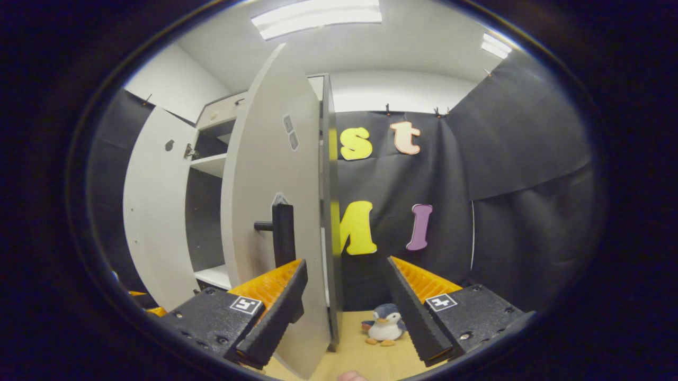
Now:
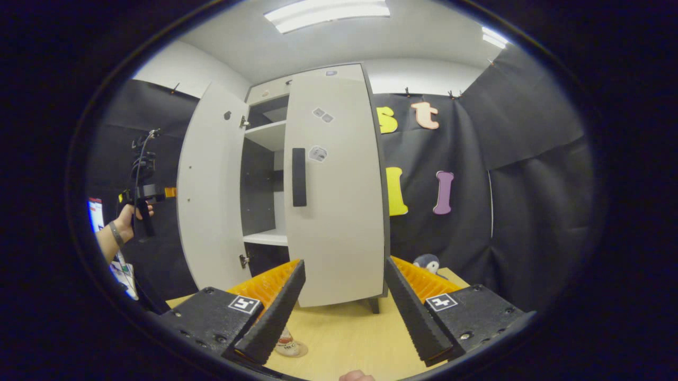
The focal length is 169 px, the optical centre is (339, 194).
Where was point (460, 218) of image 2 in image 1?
[435, 254]
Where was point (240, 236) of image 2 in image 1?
[190, 272]
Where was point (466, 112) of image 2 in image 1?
[452, 133]
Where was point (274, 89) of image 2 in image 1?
[223, 111]
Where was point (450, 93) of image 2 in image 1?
[436, 110]
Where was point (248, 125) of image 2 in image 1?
[194, 154]
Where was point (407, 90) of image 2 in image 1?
[387, 107]
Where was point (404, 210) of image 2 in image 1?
[373, 249]
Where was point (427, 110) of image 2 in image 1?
[407, 131]
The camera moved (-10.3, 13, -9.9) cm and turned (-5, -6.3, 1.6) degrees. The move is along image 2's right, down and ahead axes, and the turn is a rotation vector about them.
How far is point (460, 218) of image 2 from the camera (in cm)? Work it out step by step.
In image 1: (435, 254)
Lens distortion: too large to triangulate
Depth by eye ≈ 82.7 cm
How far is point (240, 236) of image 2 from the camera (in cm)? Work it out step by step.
In image 1: (190, 272)
Lens distortion: too large to triangulate
Depth by eye ≈ 53.4 cm
